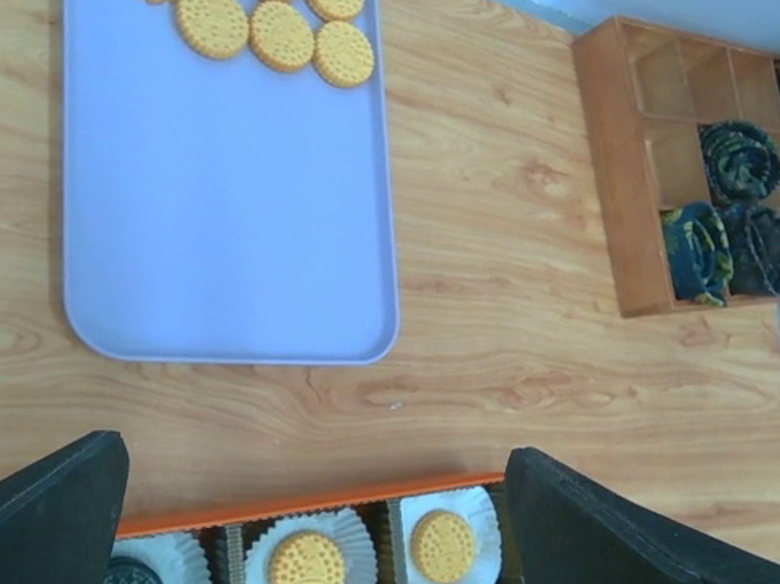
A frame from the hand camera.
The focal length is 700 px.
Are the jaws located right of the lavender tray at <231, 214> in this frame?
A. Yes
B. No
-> A.
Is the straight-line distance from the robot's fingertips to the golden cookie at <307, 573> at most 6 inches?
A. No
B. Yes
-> A.
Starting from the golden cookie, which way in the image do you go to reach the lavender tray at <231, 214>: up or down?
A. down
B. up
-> B.
